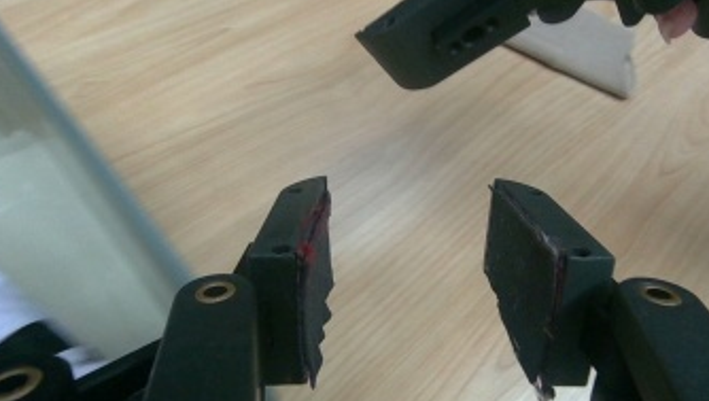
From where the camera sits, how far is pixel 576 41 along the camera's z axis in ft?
1.224

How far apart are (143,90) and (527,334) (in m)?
0.285

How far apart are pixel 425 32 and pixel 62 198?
21.6cm

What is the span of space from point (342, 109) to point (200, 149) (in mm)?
93

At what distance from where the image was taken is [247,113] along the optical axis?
29.3 cm

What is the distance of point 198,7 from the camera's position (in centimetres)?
34.8

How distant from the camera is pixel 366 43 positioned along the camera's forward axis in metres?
0.126

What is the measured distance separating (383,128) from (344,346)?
0.143 meters

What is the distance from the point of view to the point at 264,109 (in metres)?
0.297

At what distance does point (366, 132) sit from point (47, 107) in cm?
17.1

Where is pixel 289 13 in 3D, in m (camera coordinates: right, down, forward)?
(-0.049, -0.143, 0.354)

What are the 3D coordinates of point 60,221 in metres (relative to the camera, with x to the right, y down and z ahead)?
(-0.149, 0.011, 0.237)

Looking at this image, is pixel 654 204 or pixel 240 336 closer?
pixel 240 336

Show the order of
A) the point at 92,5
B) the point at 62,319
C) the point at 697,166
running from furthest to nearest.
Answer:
the point at 92,5, the point at 697,166, the point at 62,319

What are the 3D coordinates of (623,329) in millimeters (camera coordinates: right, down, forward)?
(39, 19, 66)

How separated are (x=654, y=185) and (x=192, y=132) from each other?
11.67 inches

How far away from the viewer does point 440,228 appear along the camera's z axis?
0.260 m

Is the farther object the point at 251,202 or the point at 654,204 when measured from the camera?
the point at 654,204

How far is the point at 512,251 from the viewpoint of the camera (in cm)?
9.2

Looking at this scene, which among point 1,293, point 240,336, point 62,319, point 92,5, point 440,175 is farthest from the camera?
point 92,5

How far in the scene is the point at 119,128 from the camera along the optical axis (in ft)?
0.906

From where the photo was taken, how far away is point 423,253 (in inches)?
9.84

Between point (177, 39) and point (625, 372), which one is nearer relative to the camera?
point (625, 372)
